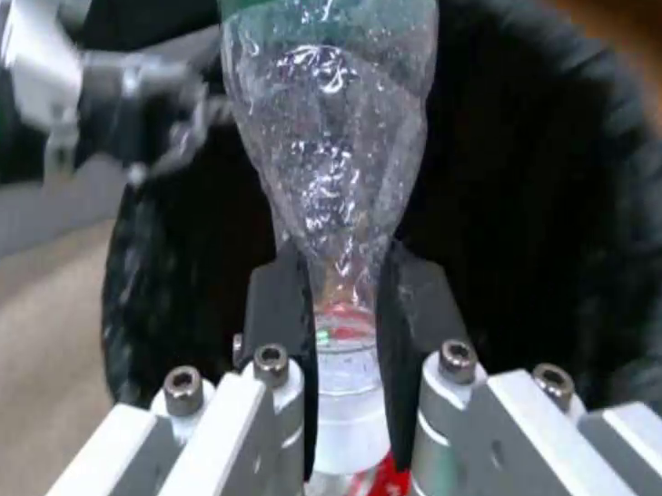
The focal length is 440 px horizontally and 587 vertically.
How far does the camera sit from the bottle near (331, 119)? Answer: 11.0 centimetres
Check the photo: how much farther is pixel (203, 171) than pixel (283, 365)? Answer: 19.0 centimetres
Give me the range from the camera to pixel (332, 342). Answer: 12.1 centimetres
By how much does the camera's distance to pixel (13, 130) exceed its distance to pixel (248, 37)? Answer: 7.9 centimetres
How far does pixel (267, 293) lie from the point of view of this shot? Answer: 10.3 centimetres
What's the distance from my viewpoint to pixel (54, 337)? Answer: 58.8 centimetres
